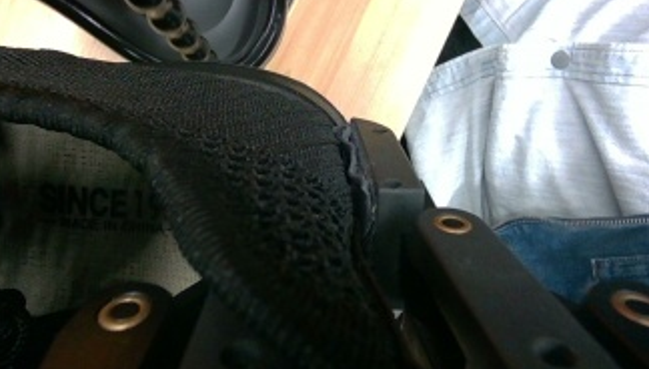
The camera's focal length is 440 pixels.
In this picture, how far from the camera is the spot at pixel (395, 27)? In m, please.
~0.417 meters.

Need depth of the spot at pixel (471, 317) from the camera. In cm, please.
~6.1 centimeters.

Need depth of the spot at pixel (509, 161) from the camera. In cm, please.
~42.9 centimeters.

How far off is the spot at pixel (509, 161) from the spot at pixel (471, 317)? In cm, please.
~40.3 centimeters.

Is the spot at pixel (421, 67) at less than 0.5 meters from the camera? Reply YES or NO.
YES.

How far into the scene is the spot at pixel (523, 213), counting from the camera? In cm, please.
~43.0 centimeters.

